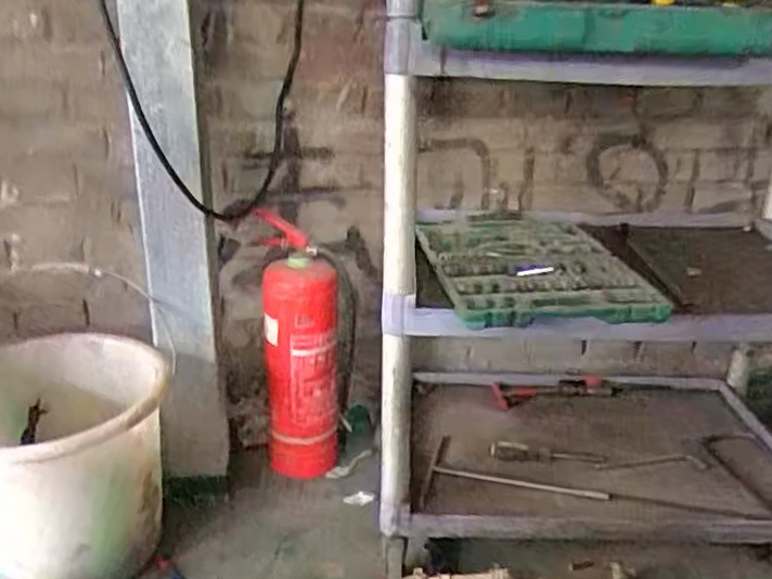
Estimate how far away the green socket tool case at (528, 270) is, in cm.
105.2
